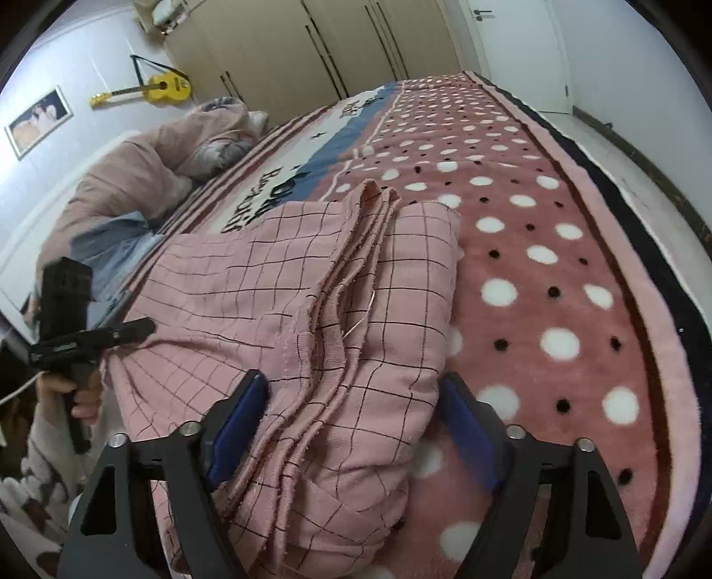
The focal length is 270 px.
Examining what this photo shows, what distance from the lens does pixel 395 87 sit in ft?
2.565

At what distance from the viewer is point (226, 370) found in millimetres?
144

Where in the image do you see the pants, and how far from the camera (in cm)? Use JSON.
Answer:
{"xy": [276, 285], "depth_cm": 14.3}

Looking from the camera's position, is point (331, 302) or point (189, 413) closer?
point (331, 302)

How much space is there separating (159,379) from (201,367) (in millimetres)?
48

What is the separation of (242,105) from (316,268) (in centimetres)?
118.8

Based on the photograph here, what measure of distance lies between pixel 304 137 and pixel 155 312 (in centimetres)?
62.1

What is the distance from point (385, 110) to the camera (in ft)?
1.784

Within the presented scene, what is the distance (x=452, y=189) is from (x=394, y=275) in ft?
0.439

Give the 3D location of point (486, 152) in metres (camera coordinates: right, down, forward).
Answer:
(0.144, -0.159, 0.231)

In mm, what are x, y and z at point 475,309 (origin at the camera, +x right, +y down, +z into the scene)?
(64, 3, 130)

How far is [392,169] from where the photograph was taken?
0.869 ft

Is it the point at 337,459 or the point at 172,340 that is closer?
the point at 337,459

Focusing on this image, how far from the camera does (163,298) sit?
20.9 centimetres

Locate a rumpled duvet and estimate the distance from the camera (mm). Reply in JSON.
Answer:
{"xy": [147, 178], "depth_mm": 667}

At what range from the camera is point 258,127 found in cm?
104.1

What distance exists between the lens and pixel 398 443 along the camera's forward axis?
0.263 feet

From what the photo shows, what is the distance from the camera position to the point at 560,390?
0.085 m

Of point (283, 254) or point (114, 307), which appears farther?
point (114, 307)

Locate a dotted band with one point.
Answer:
(556,267)
